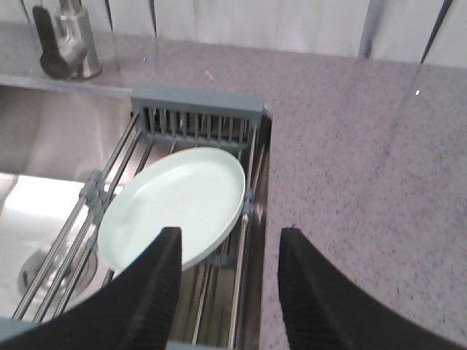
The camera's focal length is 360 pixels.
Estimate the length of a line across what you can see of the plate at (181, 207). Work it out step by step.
Physical span ~ 18.0 cm
Endpoints: (109, 265), (239, 161)
Span in pixels = sqrt((239 - 109)**2 + (265 - 161)**2) = 166 px
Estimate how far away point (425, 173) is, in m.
0.429
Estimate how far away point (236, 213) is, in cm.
36.9
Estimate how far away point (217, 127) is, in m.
0.548
